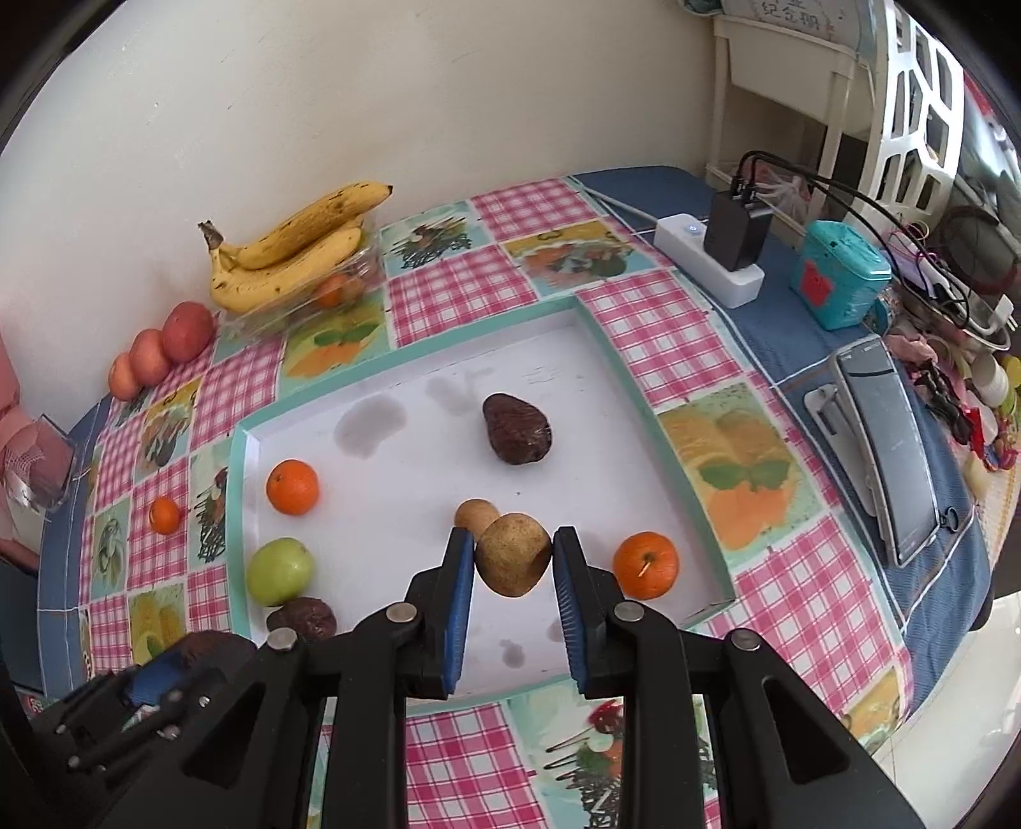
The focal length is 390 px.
Query: Which is smaller in the real world: the dark fruit located at (519, 430) or the small tan round fruit located at (515, 548)?
Result: The small tan round fruit
Query: does moving the dark fruit located at (519, 430) to the small tan round fruit located at (515, 548) mean bringing it closer to the camera or farther from the camera?
Result: Closer
Query: Depth relative to the camera, the small tan round fruit located at (515, 548) vs the white tray located at (377, 525): closer or farther?
Result: Closer
